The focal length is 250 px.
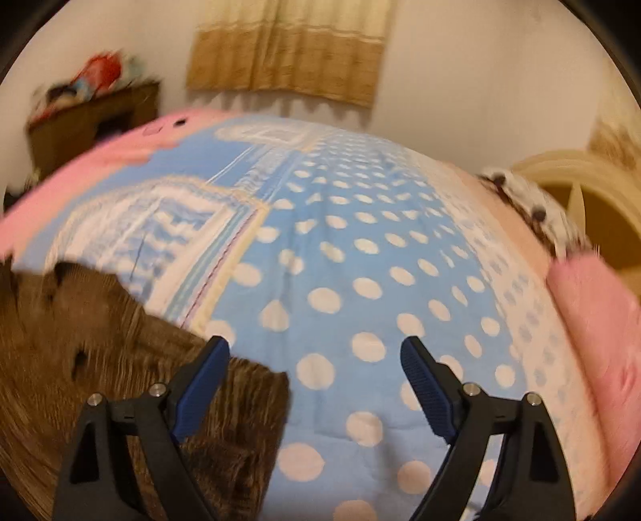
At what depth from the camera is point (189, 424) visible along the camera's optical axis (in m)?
0.064

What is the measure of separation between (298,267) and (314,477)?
0.197 m

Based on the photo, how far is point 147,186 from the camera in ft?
1.100

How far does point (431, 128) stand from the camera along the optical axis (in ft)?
4.935

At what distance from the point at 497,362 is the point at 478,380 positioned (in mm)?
47

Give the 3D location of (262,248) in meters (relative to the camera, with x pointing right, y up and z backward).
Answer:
(-0.055, 0.028, -0.269)

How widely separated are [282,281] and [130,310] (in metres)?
0.146

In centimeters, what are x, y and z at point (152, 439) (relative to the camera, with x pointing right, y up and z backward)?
(-4.4, -4.6, -4.5)

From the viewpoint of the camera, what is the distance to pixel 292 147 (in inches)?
22.66

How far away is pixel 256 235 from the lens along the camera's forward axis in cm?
28.4

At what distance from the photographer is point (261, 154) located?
0.500 meters

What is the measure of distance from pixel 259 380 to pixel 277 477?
6.9 cm

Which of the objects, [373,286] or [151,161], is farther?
[151,161]

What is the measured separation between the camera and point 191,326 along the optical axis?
0.184m

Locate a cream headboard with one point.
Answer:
(581, 188)

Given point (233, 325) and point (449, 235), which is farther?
point (449, 235)

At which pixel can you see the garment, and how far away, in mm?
(120, 381), 122 mm

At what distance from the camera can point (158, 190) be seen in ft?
1.074
